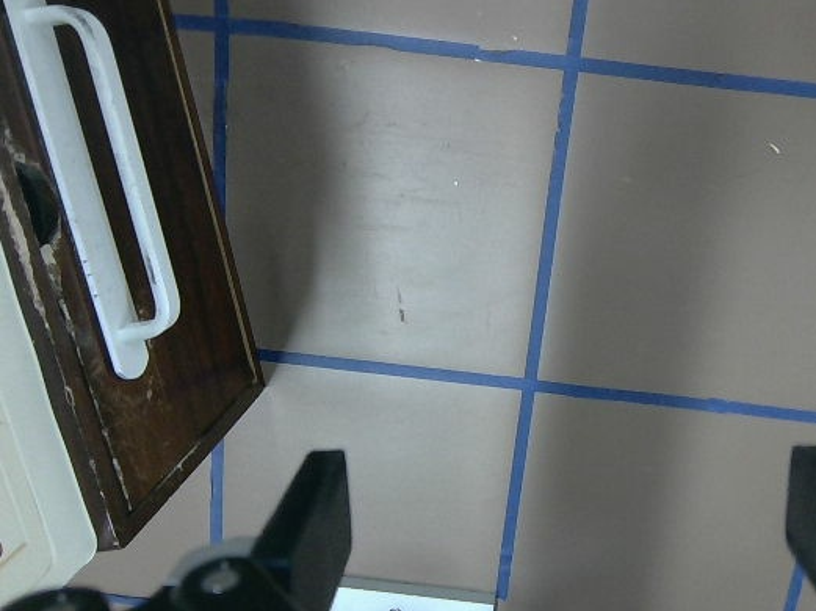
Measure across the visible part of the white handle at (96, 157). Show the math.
Real size ≈ 16.3 cm
Endpoints: (52, 6), (150, 338)
Size in pixels = sqrt((150 - 52)^2 + (338 - 6)^2) = 346 px
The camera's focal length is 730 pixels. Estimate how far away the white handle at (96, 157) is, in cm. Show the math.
Depth = focal length * real size / size in pixels = 730 * 16.3 / 346 = 34.4 cm
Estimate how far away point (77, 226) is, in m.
0.352
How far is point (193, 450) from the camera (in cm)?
44.0
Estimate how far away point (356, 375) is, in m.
0.555
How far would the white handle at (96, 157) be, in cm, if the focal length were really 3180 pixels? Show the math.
Depth = focal length * real size / size in pixels = 3180 * 16.3 / 346 = 149.8 cm
